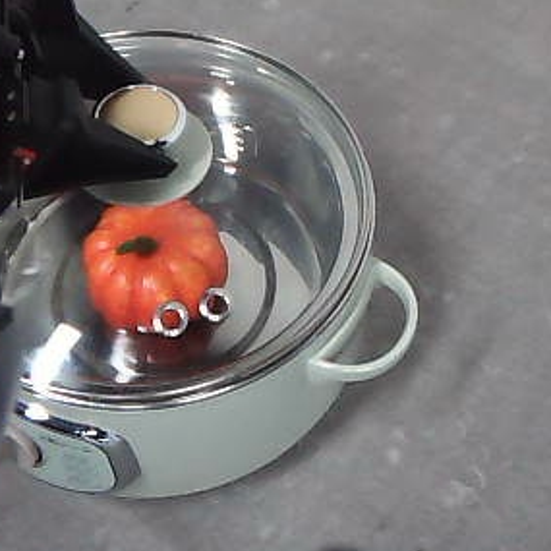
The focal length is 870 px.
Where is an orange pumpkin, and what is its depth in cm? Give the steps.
Position in the image: (153, 258)
Endpoints: (85, 278), (228, 262)
Apparent span = √((228 − 85)² + (278 − 262)²) = 144 px
Real span ≈ 7.9 cm
Depth = focal length × real span ÷ apparent span = 870 × 7.9 ÷ 144 = 47.7 cm
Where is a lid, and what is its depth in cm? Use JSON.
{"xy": [254, 155], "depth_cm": 55.2}
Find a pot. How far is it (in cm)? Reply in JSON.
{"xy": [254, 416], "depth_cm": 43.1}
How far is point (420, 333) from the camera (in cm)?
57.6
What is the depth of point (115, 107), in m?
0.429
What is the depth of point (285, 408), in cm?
44.5
